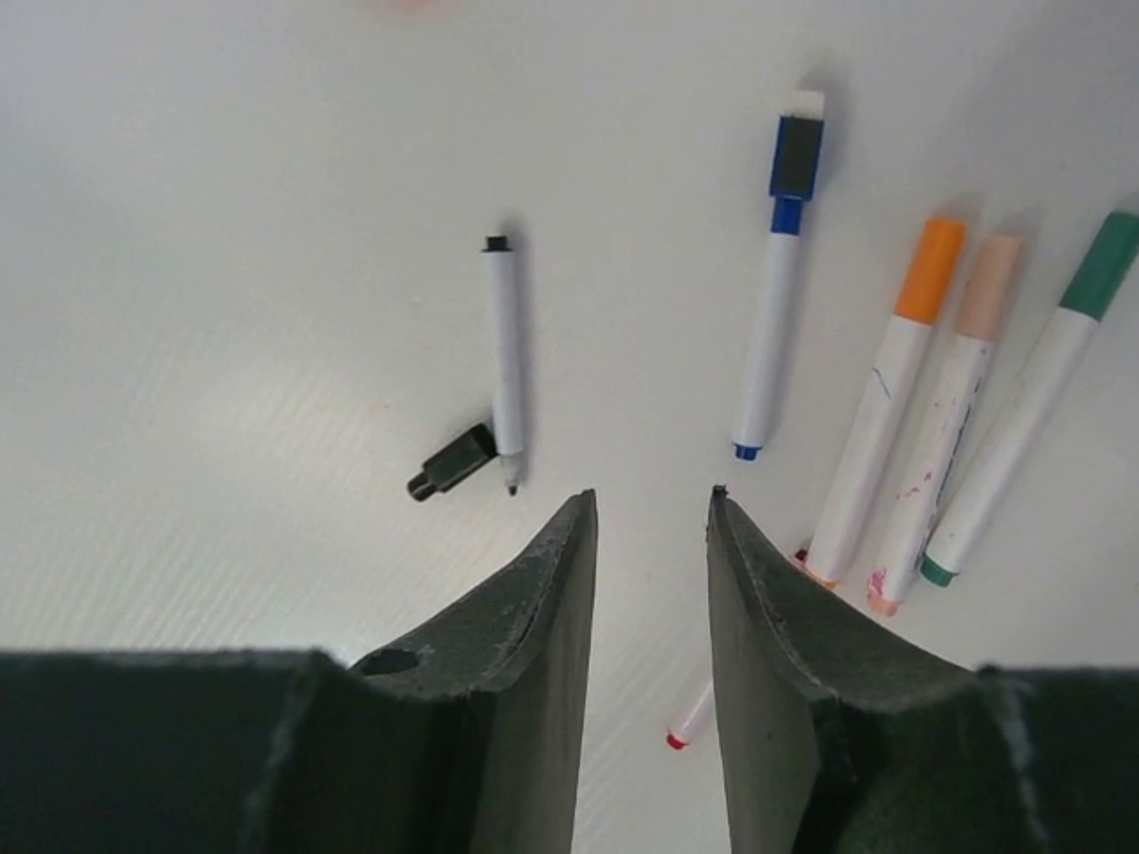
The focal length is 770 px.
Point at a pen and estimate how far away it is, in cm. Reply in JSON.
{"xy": [1070, 330], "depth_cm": 22.3}
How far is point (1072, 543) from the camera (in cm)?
24.1
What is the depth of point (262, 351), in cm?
27.3
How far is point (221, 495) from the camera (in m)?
0.288
